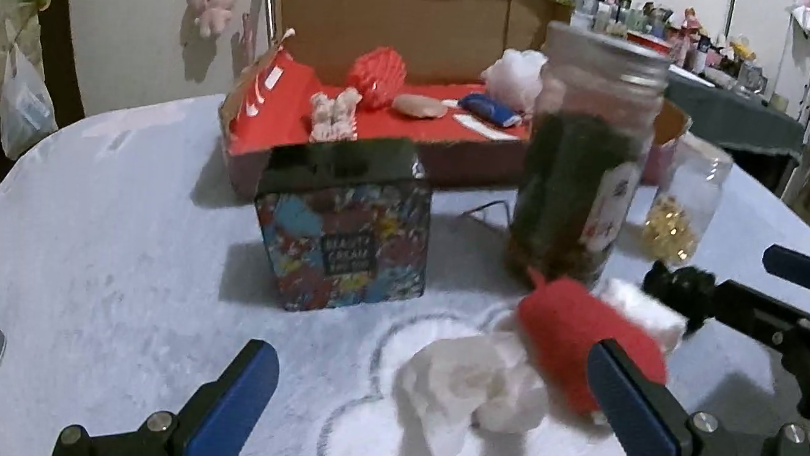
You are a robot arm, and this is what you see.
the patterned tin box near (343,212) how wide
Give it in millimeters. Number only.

67

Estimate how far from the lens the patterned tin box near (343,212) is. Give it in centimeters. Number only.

14.0

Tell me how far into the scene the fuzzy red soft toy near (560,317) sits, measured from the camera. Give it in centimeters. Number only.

14.1

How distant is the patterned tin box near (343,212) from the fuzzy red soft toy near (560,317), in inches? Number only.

3.7

